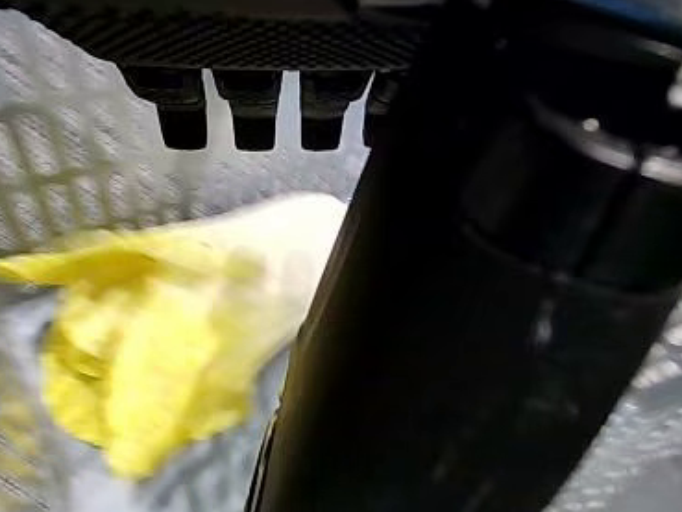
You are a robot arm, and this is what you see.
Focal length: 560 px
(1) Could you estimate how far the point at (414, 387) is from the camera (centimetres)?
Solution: 6.4 cm.
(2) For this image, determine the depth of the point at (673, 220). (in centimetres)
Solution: 5.1 cm.
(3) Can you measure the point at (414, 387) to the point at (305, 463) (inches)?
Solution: 0.8 in.
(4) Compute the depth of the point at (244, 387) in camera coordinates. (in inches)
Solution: 13.1 in.
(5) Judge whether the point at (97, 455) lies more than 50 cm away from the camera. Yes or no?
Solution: No.
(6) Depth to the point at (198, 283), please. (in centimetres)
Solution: 29.8 cm.
